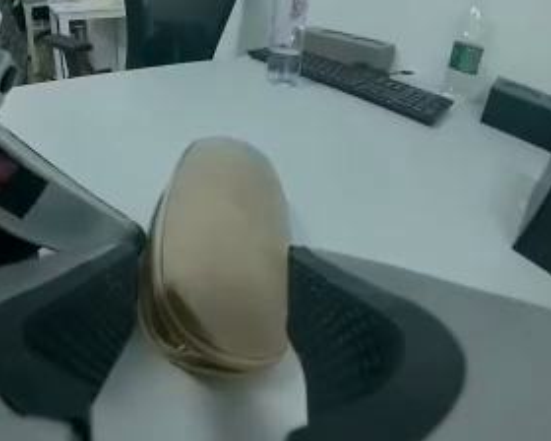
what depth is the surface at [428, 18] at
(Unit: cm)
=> 57
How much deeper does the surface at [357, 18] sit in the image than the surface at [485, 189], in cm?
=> 35
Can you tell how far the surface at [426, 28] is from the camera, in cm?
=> 59
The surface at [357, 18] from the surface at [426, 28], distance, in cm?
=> 19
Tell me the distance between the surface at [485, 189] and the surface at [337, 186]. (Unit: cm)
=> 19
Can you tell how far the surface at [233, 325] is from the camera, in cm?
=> 15
